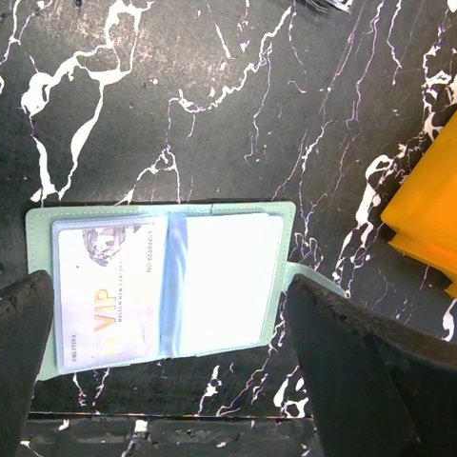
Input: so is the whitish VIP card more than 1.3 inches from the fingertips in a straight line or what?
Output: Yes
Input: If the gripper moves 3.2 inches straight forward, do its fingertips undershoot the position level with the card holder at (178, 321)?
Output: No
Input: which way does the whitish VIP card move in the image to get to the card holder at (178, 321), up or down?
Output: Down
